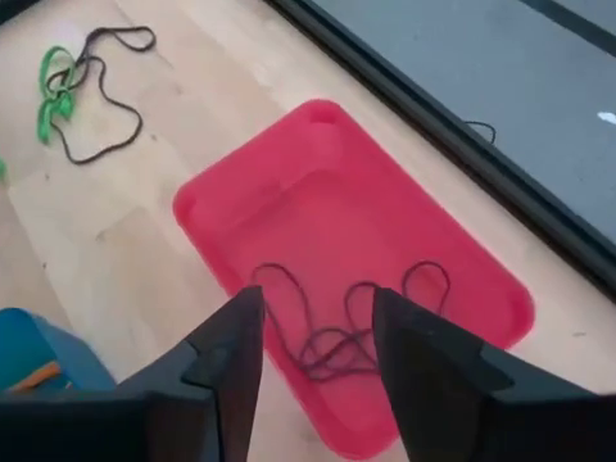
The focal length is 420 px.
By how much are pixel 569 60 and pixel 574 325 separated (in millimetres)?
1444

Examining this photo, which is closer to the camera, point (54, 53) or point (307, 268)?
point (307, 268)

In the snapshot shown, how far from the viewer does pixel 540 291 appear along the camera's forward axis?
279mm

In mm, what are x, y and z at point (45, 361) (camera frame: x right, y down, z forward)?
(-185, 92, 279)

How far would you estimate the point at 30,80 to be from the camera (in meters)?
0.401

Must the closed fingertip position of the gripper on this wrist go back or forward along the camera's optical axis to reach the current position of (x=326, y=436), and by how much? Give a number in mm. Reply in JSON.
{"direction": "forward", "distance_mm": 91}

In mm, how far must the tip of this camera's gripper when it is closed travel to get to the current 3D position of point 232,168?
178

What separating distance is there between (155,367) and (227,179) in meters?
0.219

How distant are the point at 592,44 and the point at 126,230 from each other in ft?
5.424

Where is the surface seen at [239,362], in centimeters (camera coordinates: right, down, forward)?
(-1.2, 2.4, 7.4)

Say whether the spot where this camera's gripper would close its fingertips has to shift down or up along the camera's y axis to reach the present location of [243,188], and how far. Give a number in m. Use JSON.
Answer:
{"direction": "up", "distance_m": 0.049}

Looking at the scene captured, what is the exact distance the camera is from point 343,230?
0.307m

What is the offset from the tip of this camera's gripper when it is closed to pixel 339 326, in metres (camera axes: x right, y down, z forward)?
(0.017, 0.045, 0.171)

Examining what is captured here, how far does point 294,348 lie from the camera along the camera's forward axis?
276mm

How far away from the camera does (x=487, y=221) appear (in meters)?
0.300

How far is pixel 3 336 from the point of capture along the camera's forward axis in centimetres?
24.8

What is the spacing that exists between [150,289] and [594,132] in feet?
4.615

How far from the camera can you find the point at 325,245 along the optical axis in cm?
30.4

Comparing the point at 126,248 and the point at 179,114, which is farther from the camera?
the point at 179,114

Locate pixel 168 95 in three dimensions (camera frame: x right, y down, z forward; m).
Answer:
(-0.128, -0.125, 0.375)

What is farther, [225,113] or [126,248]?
[225,113]

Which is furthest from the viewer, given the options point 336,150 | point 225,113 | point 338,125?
point 225,113

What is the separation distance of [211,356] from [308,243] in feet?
0.786

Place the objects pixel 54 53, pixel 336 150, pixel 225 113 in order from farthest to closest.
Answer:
pixel 54 53 → pixel 225 113 → pixel 336 150

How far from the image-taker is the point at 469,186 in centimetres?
31.2

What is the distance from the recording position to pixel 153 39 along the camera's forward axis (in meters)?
0.406

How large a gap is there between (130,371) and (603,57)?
167.1 centimetres
